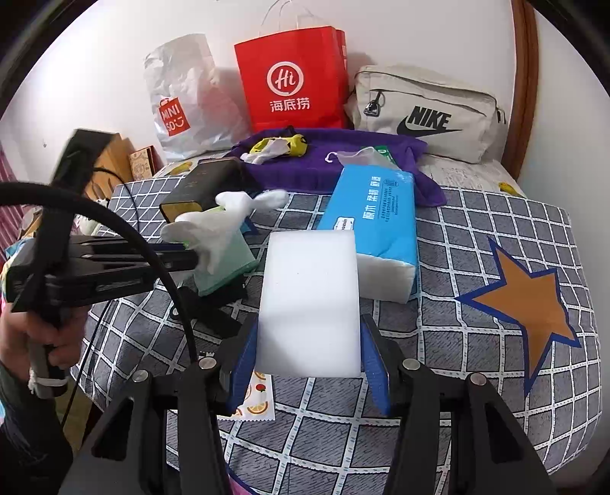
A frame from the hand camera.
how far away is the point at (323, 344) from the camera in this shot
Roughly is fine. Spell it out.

Ten centimetres.

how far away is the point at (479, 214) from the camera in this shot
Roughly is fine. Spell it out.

Twenty-seven centimetres.

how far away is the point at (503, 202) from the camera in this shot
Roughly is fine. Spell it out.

Twenty-six centimetres.

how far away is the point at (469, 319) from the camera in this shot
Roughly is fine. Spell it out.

Seventeen centimetres.

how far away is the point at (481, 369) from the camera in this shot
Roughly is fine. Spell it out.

Fourteen centimetres.

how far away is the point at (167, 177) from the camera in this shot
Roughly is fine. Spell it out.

Forty-two centimetres.

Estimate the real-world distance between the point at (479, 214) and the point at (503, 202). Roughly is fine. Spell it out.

Six centimetres.

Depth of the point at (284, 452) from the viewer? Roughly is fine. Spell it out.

Twelve centimetres.

